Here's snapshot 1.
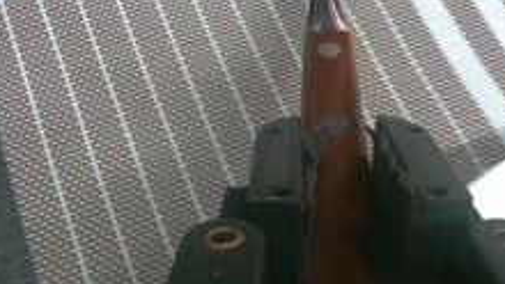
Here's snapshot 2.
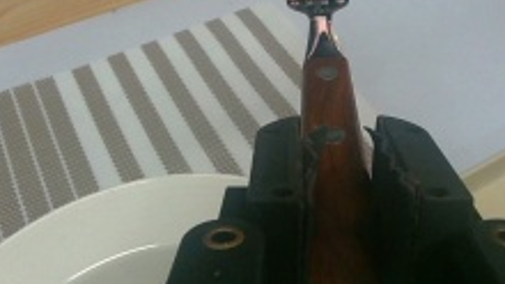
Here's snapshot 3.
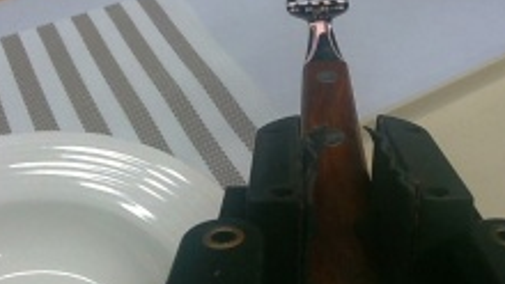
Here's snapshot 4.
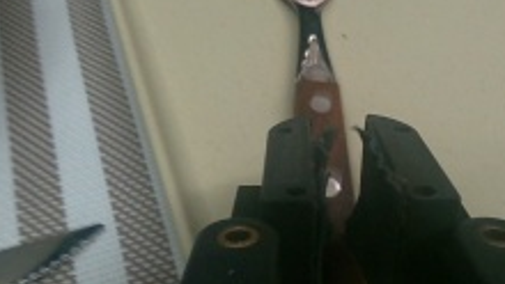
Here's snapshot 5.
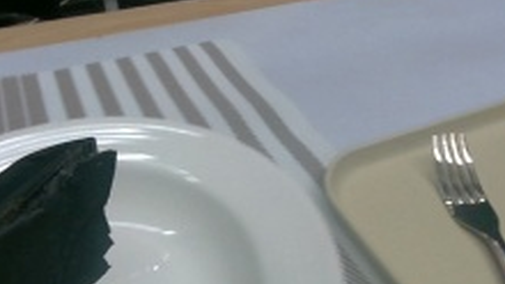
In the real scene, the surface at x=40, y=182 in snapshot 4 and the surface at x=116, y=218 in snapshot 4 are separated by 0.024 meters, point to point.
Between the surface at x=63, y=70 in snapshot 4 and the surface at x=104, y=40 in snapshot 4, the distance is 0.018 meters.
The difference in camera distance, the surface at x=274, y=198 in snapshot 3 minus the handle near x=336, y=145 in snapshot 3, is -0.042 meters.
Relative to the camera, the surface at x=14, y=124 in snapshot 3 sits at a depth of 0.275 meters.
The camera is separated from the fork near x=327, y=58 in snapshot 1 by 0.149 meters.
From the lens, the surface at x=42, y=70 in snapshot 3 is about 0.304 meters away.
